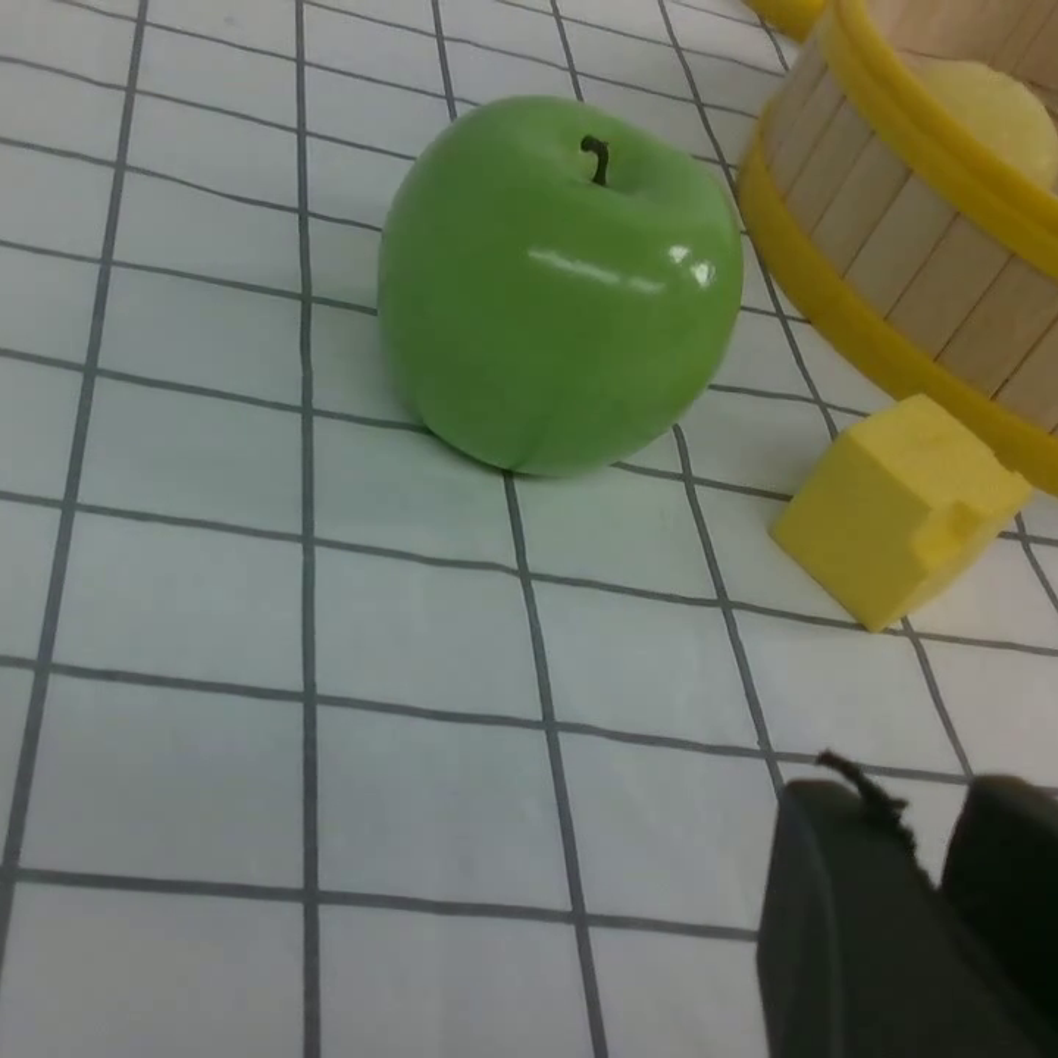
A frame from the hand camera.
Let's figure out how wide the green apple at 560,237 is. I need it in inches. ~3.0 in
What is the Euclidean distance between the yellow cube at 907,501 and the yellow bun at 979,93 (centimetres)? ~15.5 cm
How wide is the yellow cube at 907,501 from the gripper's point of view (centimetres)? ~4.7 cm
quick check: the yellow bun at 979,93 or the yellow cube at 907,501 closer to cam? the yellow cube
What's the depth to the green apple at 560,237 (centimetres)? ~26.2 cm
